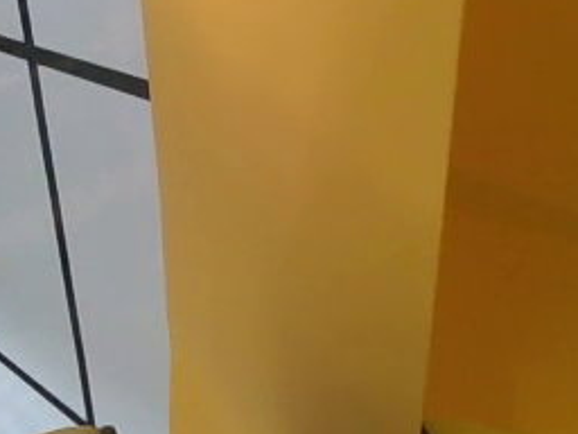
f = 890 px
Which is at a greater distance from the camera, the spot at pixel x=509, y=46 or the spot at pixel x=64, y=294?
That's the spot at pixel x=64, y=294.

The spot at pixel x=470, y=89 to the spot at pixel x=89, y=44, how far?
Somewhere around 8.8 cm.

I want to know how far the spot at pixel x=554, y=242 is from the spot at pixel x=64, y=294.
They're about 13.9 cm apart.

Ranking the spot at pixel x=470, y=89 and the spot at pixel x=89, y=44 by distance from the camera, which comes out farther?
My answer is the spot at pixel x=89, y=44.

